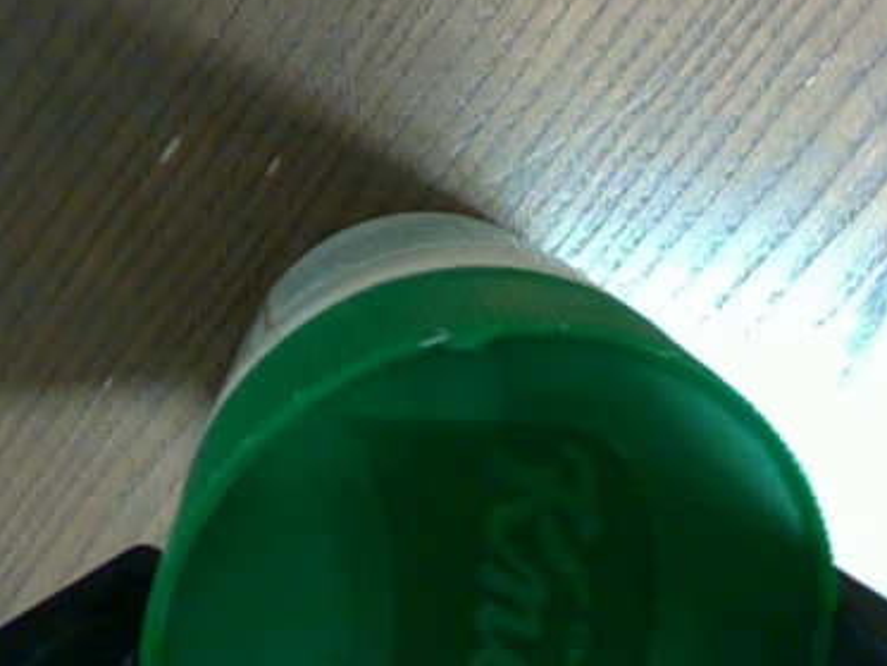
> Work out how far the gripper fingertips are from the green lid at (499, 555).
My estimate: 16 mm.
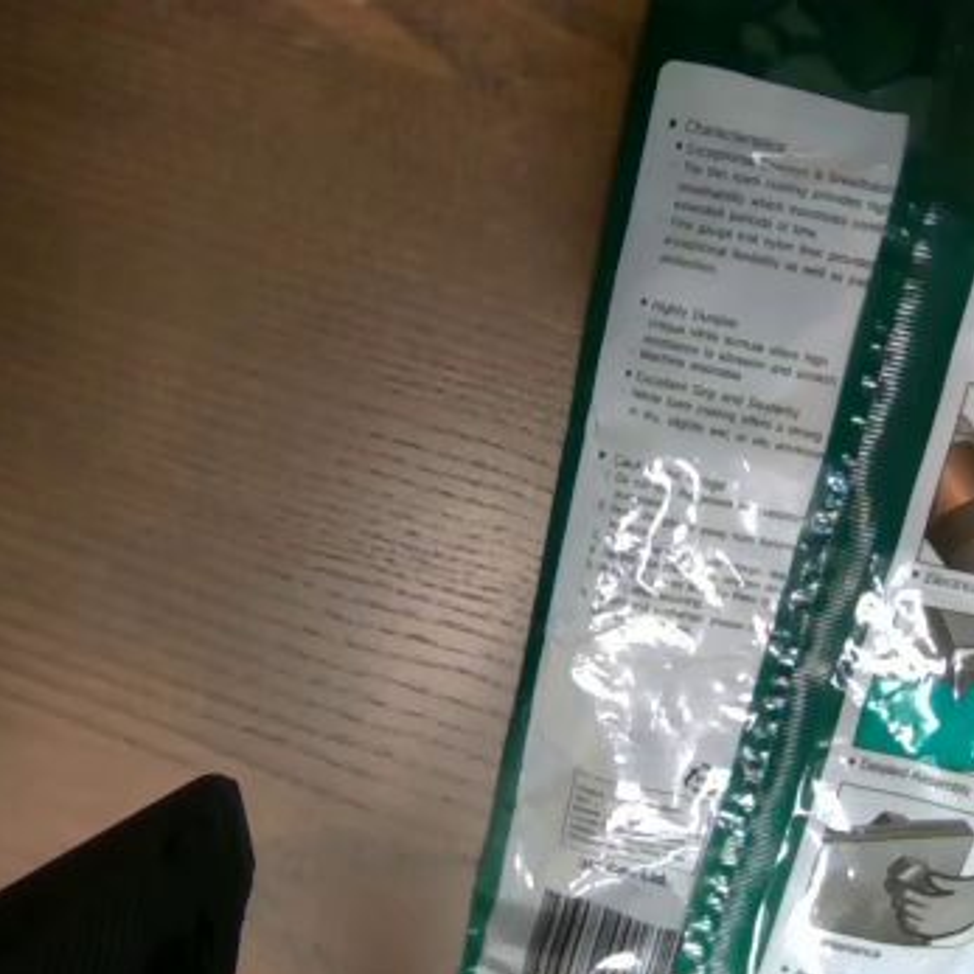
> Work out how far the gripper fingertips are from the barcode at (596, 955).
My estimate: 155 mm.
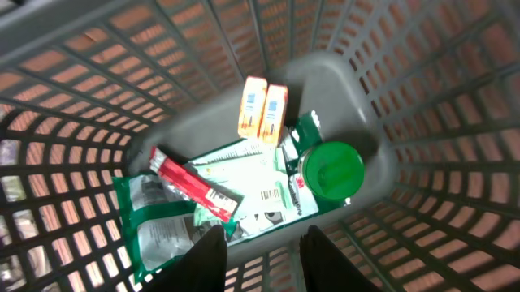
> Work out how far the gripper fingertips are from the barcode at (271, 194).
My estimate: 253 mm.
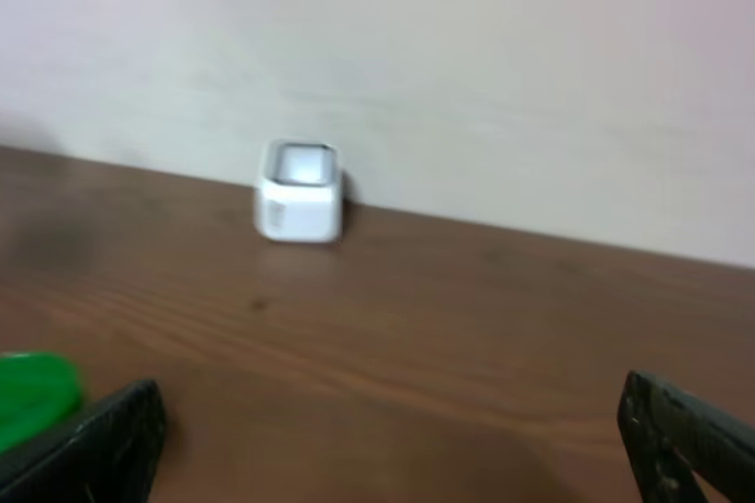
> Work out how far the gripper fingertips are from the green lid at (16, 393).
My estimate: 206 mm.
